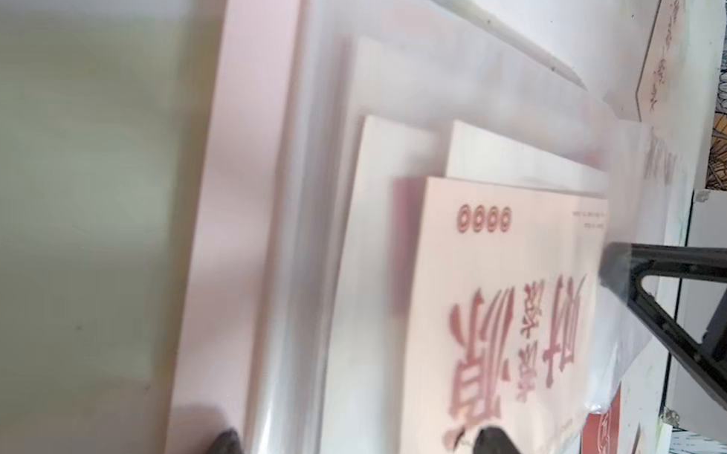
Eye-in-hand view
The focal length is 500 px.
What's the camera's distance to pixel 209,213, in inches?
3.4
How far into the scene is pixel 211,83, counting from the camera, in inches?
3.3
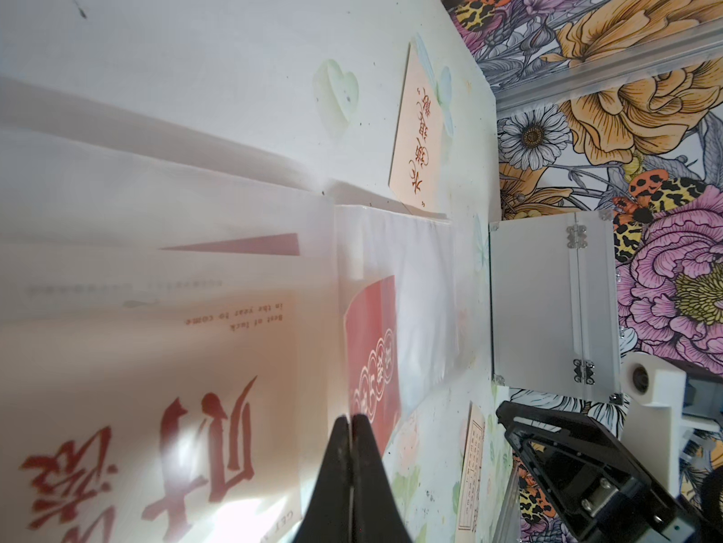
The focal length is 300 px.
What's the camera's distance to pixel 9,436, in inches?
2.5
How far into the scene is pixel 572,86, counting from the camera, in inches?
22.1
